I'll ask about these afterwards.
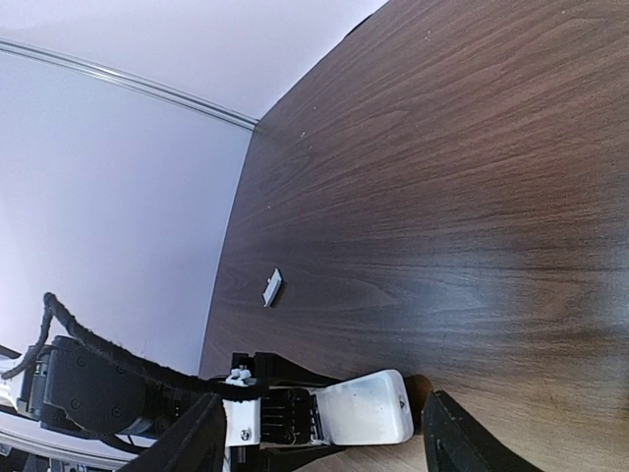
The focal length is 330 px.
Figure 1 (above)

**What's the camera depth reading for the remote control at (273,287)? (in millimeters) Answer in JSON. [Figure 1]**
{"value_mm": 464}

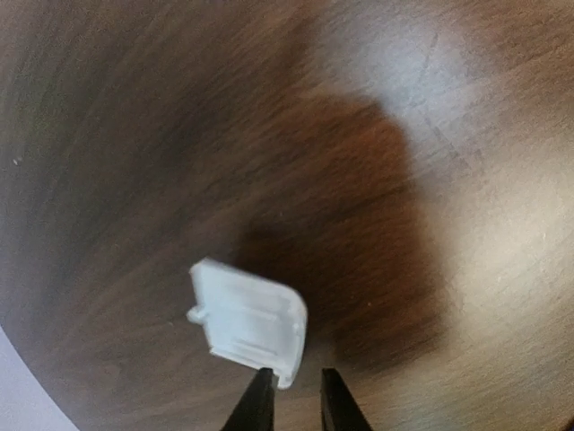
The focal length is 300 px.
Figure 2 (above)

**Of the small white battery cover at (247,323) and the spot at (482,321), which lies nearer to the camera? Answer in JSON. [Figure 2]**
{"value": "spot at (482,321)"}

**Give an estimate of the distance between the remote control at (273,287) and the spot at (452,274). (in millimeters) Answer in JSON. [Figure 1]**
{"value_mm": 293}

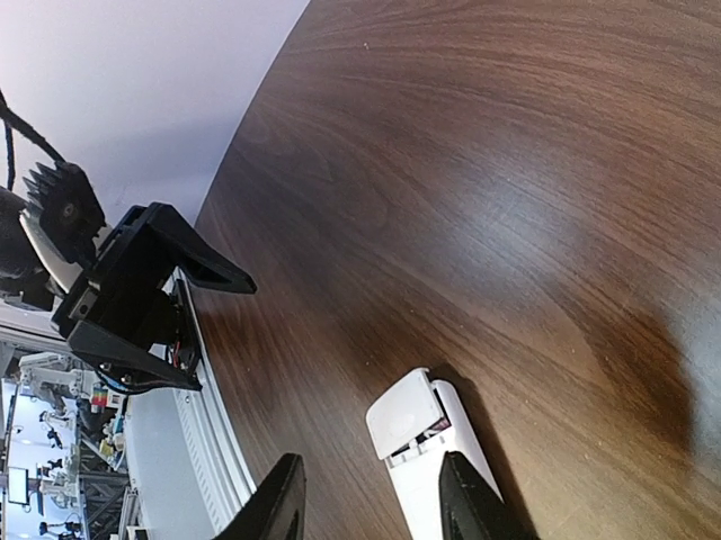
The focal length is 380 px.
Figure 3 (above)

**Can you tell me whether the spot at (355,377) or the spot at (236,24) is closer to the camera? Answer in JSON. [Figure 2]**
{"value": "spot at (236,24)"}

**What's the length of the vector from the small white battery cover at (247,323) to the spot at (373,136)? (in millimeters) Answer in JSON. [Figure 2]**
{"value_mm": 75}

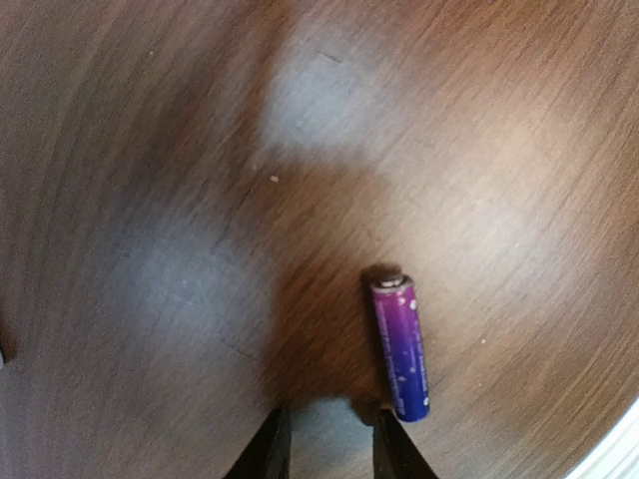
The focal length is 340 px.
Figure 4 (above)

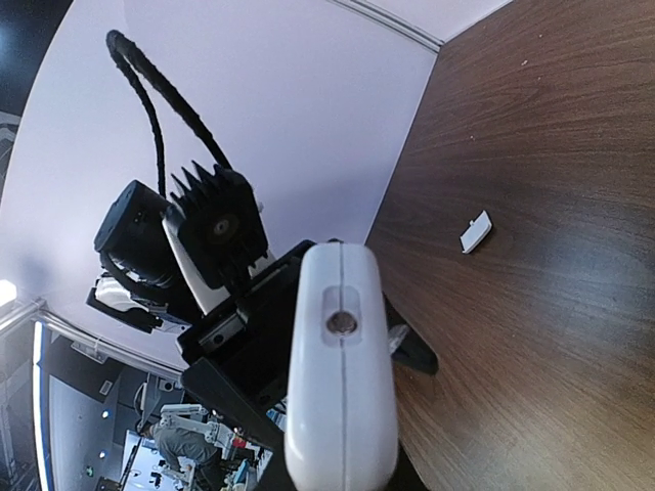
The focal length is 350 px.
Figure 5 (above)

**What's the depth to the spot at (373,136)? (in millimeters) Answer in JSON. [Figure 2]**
{"value_mm": 76}

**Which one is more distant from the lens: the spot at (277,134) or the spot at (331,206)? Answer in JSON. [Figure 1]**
{"value": "spot at (277,134)"}

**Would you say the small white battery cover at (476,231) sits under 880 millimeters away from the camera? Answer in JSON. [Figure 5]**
{"value": true}

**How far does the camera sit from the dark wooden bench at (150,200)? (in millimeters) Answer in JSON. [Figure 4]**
{"value_mm": 78}

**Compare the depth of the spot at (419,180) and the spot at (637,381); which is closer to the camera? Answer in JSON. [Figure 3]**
{"value": "spot at (637,381)"}

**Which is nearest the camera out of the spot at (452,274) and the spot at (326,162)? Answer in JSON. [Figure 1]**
{"value": "spot at (452,274)"}

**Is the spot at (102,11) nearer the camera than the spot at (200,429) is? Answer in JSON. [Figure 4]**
{"value": true}

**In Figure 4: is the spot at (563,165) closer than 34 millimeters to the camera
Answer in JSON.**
{"value": false}

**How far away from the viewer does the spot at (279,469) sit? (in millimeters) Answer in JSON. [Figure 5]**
{"value_mm": 63}

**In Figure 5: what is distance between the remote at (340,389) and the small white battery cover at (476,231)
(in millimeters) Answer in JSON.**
{"value_mm": 380}

